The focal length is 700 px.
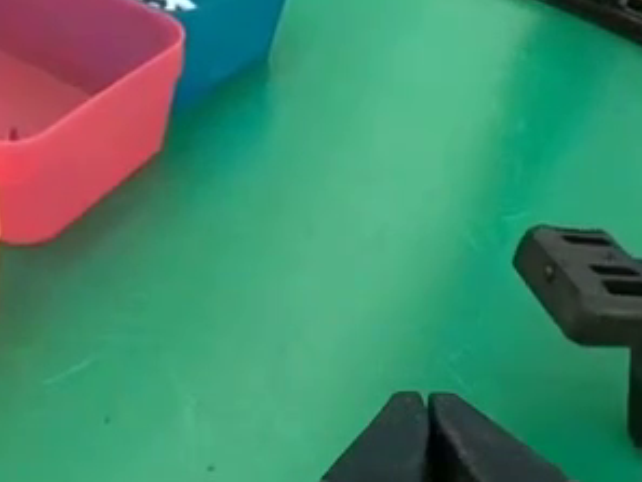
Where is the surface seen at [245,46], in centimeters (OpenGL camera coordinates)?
(-4.8, 12.5, -46.9)

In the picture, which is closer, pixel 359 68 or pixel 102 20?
pixel 102 20

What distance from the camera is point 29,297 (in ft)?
1.074

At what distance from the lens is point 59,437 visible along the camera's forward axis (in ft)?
0.923

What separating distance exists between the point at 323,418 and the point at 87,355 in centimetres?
10.7

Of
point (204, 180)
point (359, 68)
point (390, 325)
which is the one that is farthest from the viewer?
point (359, 68)

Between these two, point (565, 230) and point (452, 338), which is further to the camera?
point (452, 338)

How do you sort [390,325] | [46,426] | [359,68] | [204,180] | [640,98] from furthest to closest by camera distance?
1. [640,98]
2. [359,68]
3. [204,180]
4. [390,325]
5. [46,426]

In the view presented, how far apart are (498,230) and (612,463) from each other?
0.524ft

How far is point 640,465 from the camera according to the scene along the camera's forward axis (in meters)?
0.322

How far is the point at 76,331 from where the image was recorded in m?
0.319

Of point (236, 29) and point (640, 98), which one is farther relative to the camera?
point (640, 98)

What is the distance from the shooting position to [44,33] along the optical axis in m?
0.416

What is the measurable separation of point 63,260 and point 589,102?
428 millimetres

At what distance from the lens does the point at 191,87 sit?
17.37 inches

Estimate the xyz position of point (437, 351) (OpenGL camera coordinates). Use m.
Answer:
(0.060, -0.056, -0.351)

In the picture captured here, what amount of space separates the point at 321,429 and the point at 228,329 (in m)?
0.067

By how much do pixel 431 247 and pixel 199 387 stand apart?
16.4cm

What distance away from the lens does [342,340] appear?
1.132ft

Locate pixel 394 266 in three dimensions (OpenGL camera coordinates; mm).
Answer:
(41, -15, -389)

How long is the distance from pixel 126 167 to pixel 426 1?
36.2 cm

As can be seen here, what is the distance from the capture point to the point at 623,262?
0.895 feet

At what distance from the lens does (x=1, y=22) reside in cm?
42.7
